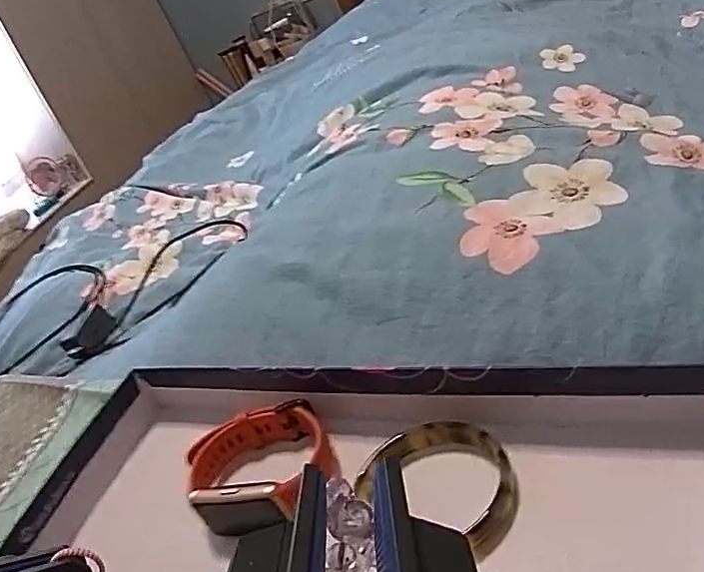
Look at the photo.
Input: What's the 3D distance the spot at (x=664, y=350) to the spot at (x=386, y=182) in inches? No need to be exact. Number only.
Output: 12
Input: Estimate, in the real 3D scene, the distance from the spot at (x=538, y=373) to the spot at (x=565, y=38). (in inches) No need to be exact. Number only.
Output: 29
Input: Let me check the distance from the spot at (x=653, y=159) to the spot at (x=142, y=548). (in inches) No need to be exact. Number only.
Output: 19
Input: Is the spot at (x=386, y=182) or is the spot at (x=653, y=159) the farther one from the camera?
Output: spot at (x=386, y=182)
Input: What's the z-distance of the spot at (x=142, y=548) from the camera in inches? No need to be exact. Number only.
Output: 10
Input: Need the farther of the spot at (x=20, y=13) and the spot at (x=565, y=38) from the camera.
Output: spot at (x=20, y=13)
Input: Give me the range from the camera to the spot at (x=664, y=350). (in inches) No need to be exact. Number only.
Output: 13
